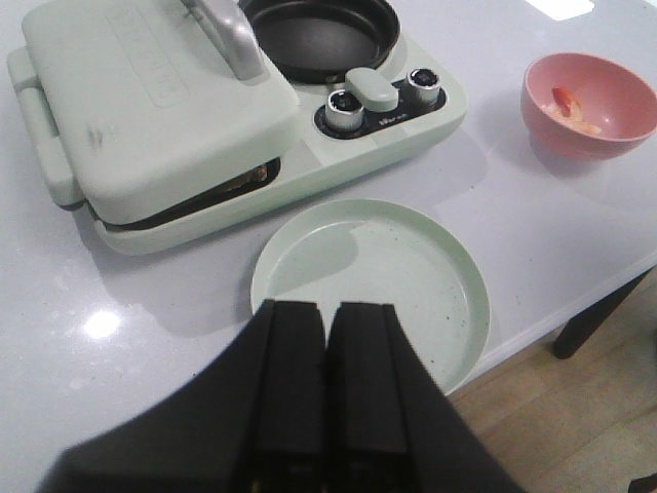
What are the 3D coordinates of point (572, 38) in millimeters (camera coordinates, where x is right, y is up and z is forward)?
(320, 243, 668)

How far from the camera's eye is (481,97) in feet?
1.907

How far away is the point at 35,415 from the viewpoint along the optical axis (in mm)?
341

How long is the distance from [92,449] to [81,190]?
12.87 inches

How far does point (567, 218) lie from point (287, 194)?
0.879ft

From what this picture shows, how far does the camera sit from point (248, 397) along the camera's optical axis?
0.078 meters

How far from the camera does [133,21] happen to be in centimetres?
42.8

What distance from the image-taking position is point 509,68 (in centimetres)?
61.8

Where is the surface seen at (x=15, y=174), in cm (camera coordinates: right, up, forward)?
(-28.7, 4.5, 46.4)

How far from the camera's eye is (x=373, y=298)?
407 mm

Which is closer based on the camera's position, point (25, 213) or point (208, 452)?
point (208, 452)

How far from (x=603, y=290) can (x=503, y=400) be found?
802 mm

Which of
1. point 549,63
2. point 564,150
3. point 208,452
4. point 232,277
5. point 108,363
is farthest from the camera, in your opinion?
point 549,63

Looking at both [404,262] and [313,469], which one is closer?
[313,469]

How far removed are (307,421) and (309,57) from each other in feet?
1.566

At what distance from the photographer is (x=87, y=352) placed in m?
0.370

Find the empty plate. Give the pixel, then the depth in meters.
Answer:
(462, 266), 0.422 meters

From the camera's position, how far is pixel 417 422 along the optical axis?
0.250 ft
